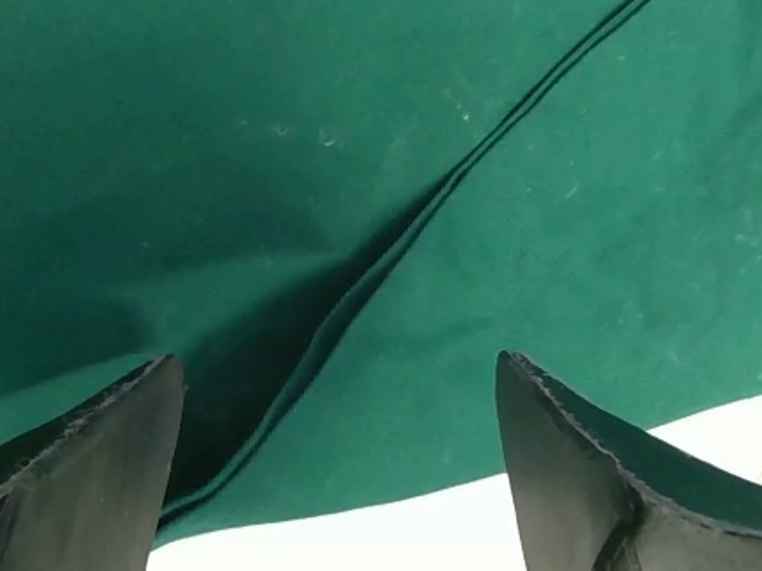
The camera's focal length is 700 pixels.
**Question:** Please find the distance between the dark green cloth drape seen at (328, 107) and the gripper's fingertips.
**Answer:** 55 millimeters.

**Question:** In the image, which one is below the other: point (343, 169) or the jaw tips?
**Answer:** The jaw tips.

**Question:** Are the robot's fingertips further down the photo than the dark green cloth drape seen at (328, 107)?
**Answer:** Yes.

